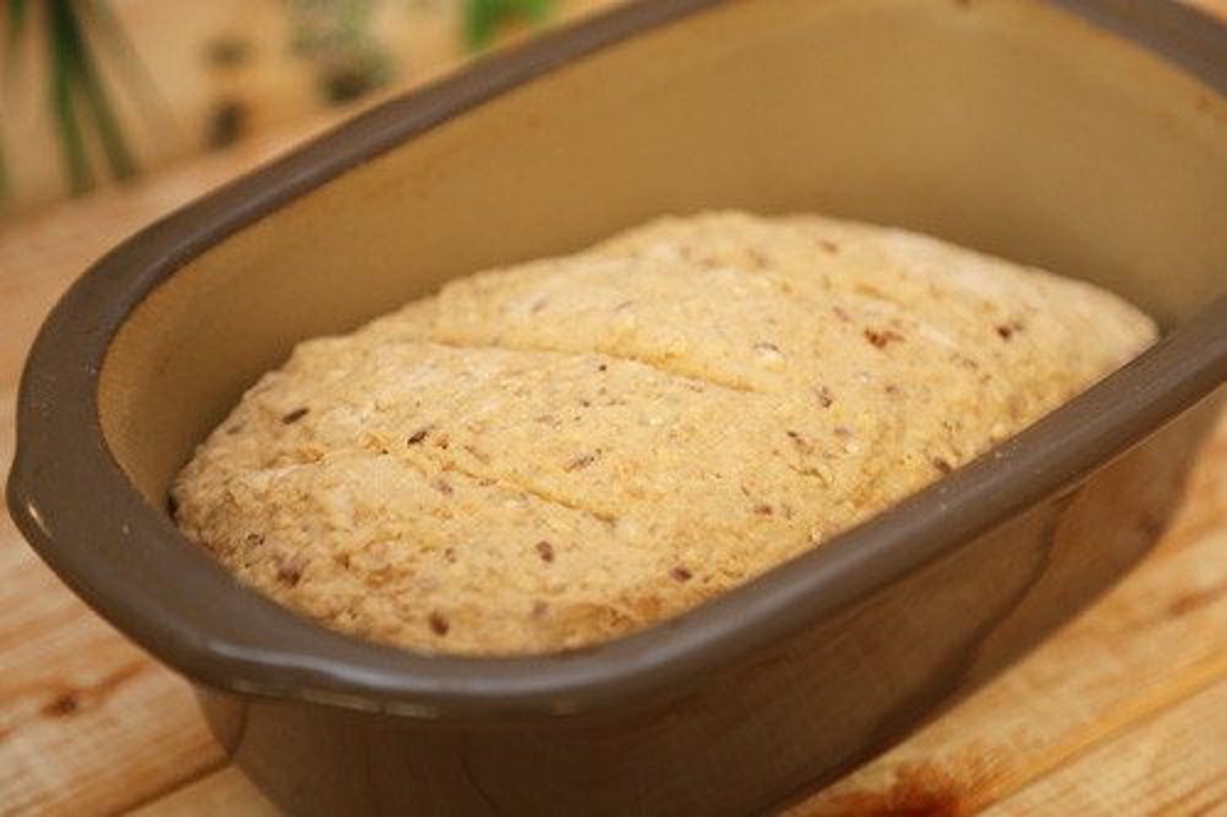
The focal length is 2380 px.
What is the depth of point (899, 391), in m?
0.527
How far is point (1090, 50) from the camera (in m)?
0.597
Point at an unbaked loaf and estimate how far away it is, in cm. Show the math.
Position in the image: (629, 428)
Opposite edges: (187, 531), (1144, 317)
Span in the image = sqrt((1144 - 187)^2 + (531 - 317)^2) = 981 px
Real span ≈ 21.5 cm
Depth = focal length * real span / span in the image = 2380 * 21.5 / 981 = 52.2 cm
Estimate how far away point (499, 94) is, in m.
0.582
